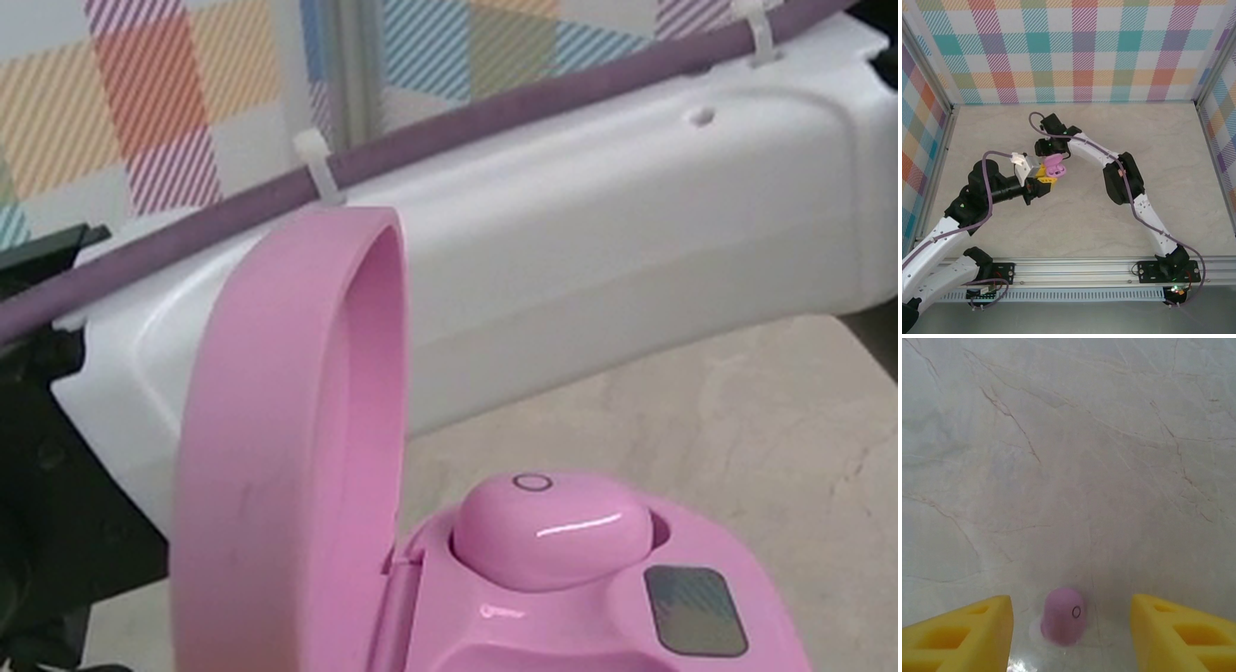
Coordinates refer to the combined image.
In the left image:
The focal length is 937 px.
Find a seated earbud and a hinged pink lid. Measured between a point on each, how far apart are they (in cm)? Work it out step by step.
Seated earbud: pixel (545, 535), depth ~ 9.3 cm
Hinged pink lid: pixel (285, 502), depth ~ 5.4 cm
Gap across the image ~ 1.5 cm
Depth gap = 9.3 - 5.4 = 3.9 cm
Distance = sqrt(gap across the image**2 + depth gap**2) = sqrt(1.5**2 + 3.9**2) = 4.2 cm
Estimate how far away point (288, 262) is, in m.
0.065
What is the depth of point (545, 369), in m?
0.203
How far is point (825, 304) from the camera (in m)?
0.206
